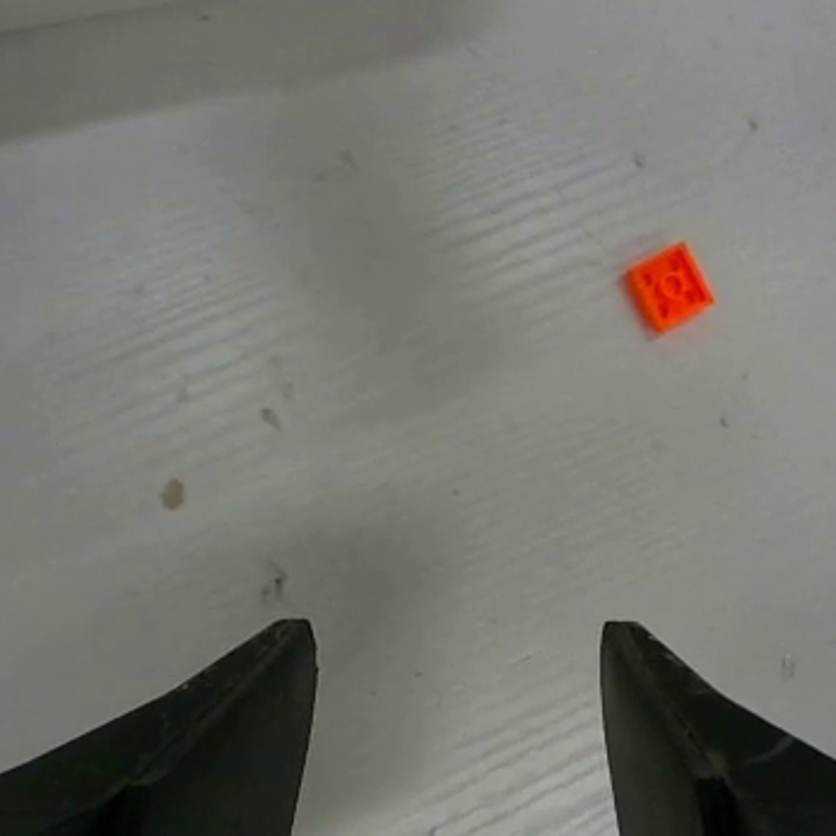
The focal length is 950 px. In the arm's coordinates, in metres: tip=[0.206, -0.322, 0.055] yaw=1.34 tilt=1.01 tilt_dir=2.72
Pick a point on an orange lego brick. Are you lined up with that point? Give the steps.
Orange lego brick: pixel (670, 285)
Going straight down, the gripper lands at: (409, 638)
Gap right in the image ≈ 0.060 m
Gap up in the image ≈ 0.080 m
Image right, in the arm's axes = (cos(yaw), sin(yaw)) = (cos(1.34), sin(1.34)) = (0.229, 0.973)
Image up, in the arm's axes = (-sin(yaw), cos(yaw)) = (-0.973, 0.229)
Move = gap right * image right + gap up * image up = 0.060 * (0.229, 0.973) + 0.080 * (-0.973, 0.229) = (-0.064, 0.077) m
New position = tip + move = (0.206, -0.322) + (-0.064, 0.077) = (0.142, -0.245) m
Distance to move = sqrt((-0.064)^2 + 0.077^2) = 0.100 m
Lined up (within 0.02 m)? 0.100 >= 0.02, so no
